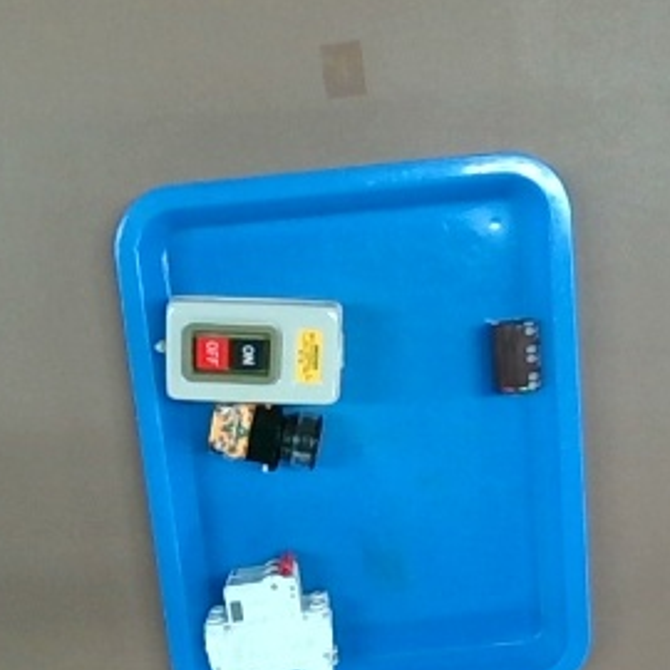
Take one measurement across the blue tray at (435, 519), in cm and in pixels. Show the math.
Physical size ≈ 26.1 cm
Opposite edges: (145, 459), (582, 417)
Apparent size = √((582 − 145)² + (459 − 417)²) = 439 px
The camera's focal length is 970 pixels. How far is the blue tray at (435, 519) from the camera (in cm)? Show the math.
Depth = focal length × physical size / apparent size = 970 × 26.1 / 439 = 57.7 cm
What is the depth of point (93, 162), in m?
0.565
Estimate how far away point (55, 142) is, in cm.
56.2
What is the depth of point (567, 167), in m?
0.568
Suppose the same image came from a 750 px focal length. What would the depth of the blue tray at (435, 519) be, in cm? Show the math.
Depth = focal length × physical size / apparent size = 750 × 26.1 / 439 = 44.6 cm
